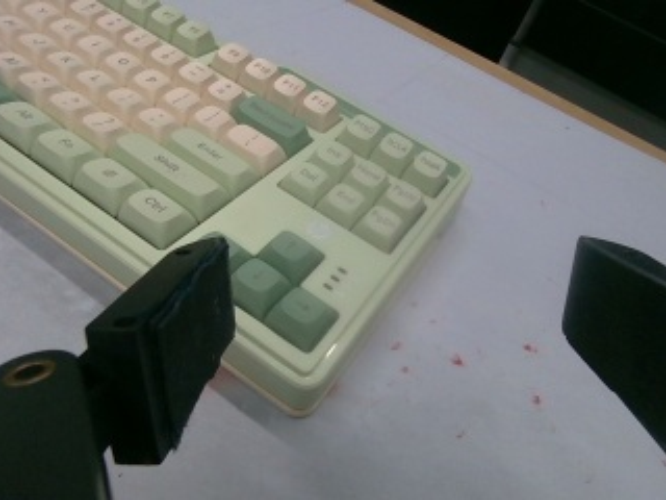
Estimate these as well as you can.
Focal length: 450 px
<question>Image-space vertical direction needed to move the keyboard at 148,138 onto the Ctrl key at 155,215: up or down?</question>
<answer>Down.</answer>
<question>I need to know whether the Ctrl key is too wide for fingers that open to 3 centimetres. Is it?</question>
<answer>Nope.</answer>
